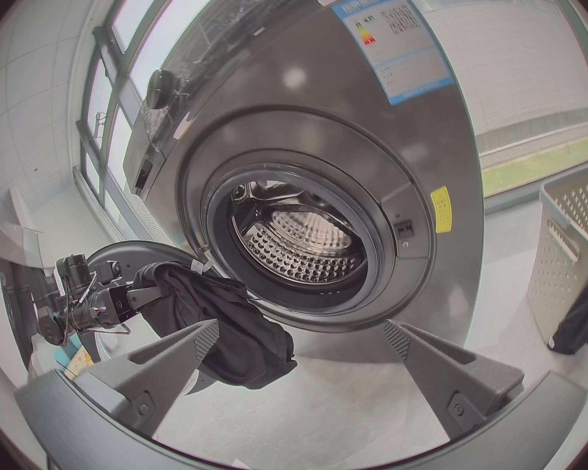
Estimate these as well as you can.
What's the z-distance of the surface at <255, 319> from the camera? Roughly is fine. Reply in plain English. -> Estimated at 27 cm.
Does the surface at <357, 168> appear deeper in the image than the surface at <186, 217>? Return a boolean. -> False
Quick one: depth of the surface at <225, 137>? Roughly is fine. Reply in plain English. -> Looks like 20 cm.
